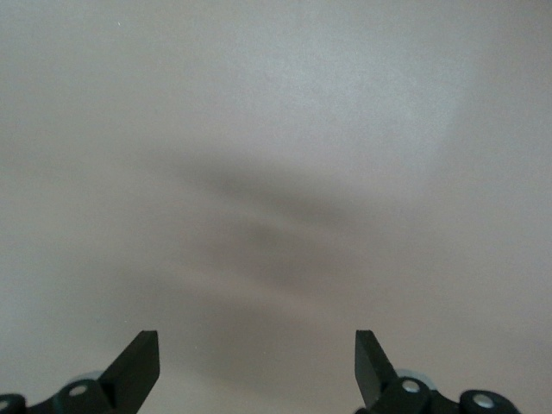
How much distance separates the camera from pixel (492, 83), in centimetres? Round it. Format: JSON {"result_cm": 36}
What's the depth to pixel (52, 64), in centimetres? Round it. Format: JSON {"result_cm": 38}
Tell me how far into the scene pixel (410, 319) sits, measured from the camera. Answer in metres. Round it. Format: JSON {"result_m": 0.42}
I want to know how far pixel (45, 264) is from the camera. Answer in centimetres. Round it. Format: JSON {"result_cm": 44}
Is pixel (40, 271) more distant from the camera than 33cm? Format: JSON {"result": true}
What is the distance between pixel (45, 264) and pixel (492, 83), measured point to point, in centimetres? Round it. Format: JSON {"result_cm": 58}
